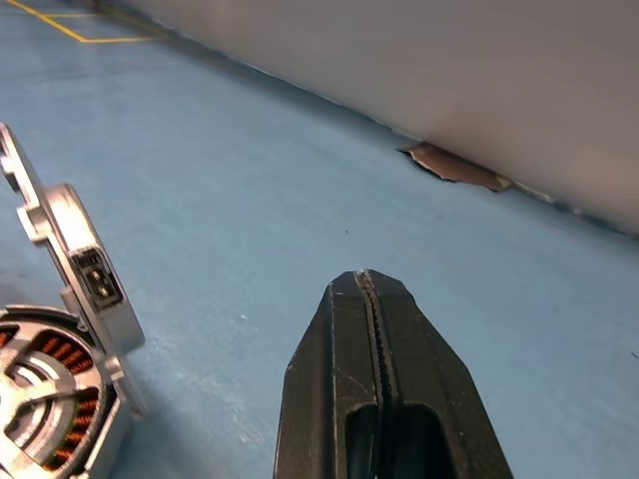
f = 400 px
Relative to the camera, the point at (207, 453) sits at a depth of 17cm.
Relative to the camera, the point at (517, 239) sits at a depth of 38cm.
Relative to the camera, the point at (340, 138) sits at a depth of 50cm.
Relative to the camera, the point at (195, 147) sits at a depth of 42cm.
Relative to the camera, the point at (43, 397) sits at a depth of 15cm.
